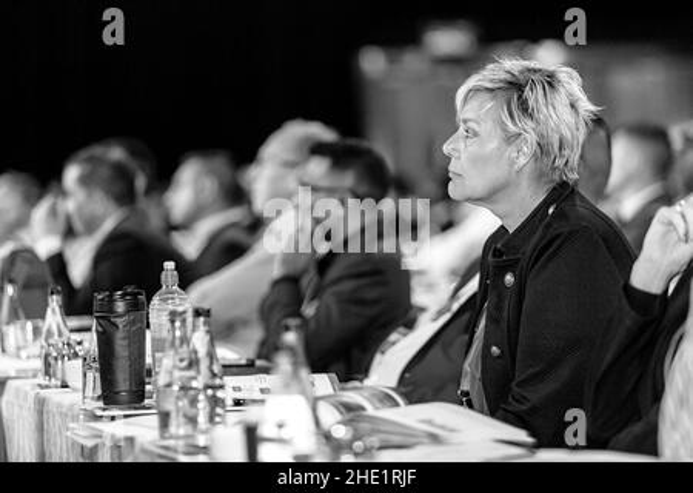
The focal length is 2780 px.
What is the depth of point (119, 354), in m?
5.38
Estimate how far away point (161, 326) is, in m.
6.33
